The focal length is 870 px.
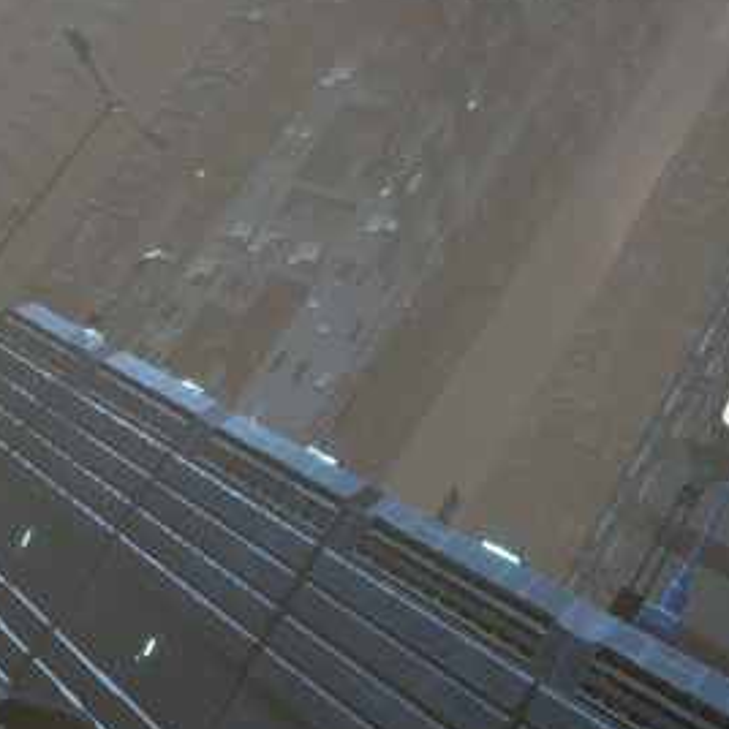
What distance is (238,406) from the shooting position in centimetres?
4387

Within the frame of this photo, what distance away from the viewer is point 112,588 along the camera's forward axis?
24.3 m

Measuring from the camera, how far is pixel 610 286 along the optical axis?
69.1 m

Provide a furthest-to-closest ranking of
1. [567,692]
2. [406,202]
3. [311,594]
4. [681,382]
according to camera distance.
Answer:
1. [406,202]
2. [681,382]
3. [311,594]
4. [567,692]

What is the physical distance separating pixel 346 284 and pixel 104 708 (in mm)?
27003

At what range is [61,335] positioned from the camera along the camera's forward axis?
101 ft

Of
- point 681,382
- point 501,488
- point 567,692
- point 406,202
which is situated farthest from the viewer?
point 501,488

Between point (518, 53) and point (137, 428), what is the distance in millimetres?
32704

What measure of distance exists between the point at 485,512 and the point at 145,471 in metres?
40.6

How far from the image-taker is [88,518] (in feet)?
84.0

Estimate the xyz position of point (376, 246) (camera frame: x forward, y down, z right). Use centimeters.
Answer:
(4577, -624, 30)

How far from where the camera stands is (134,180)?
51.8m

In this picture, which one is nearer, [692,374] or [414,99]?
[692,374]

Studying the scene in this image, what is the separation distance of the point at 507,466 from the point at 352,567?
44043 millimetres

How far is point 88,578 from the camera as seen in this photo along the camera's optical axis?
24832 millimetres

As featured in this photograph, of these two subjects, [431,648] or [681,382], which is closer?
[431,648]

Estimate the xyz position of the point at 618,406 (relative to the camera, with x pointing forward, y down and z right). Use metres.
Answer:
(64.15, 2.74, 16.90)

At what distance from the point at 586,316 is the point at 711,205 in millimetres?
12461

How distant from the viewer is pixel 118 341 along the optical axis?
4946 centimetres

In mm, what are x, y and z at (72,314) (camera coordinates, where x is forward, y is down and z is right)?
(48885, -2995, -17337)

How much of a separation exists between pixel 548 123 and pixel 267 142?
54.8 feet

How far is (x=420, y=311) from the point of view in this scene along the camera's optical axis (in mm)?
46410

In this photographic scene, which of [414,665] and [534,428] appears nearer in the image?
[414,665]
